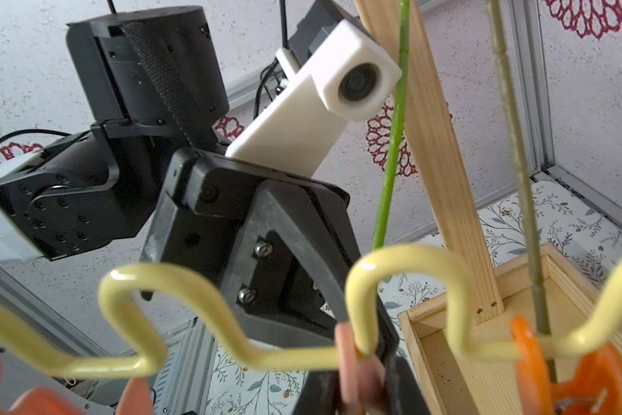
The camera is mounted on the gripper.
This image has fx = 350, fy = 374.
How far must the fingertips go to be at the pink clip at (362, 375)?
1.8 cm

